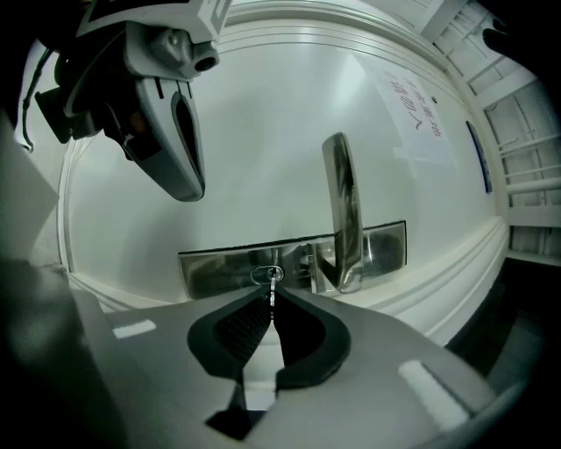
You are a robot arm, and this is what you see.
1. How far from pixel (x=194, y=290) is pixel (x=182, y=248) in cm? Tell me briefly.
Best guess: 6.2 cm.
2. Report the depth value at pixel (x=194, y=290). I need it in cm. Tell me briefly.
15.6 cm, roughly.
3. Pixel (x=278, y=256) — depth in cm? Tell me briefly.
The depth is 14.7 cm.
